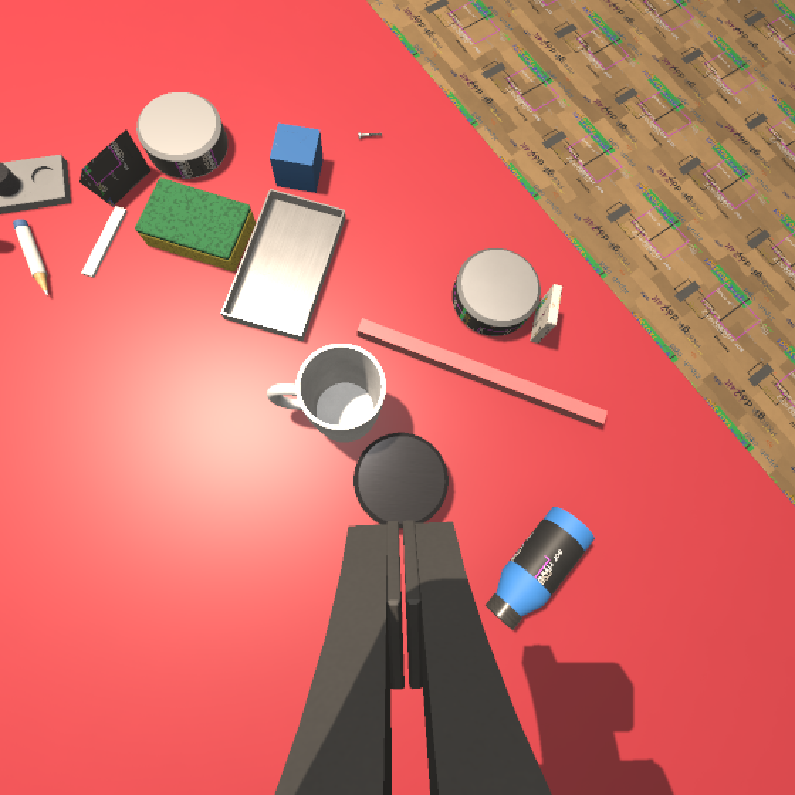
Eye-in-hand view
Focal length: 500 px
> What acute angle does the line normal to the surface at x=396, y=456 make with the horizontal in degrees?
90
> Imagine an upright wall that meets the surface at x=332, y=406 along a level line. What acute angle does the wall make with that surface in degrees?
90
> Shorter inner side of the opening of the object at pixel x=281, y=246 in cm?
7.9
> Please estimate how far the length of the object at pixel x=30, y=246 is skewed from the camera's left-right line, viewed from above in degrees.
63
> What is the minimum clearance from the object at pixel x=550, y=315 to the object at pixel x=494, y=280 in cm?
0.5
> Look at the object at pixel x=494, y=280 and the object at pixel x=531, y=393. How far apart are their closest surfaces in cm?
3.5
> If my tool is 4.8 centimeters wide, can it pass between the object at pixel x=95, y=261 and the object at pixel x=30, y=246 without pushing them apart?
No.
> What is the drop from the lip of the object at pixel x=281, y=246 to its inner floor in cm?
1.4
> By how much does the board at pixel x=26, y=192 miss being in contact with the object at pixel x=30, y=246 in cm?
1.7
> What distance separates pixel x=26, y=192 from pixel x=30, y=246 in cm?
6.3
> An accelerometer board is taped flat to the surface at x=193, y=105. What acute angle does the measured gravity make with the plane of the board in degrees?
89
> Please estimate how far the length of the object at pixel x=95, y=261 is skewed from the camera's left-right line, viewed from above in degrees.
73
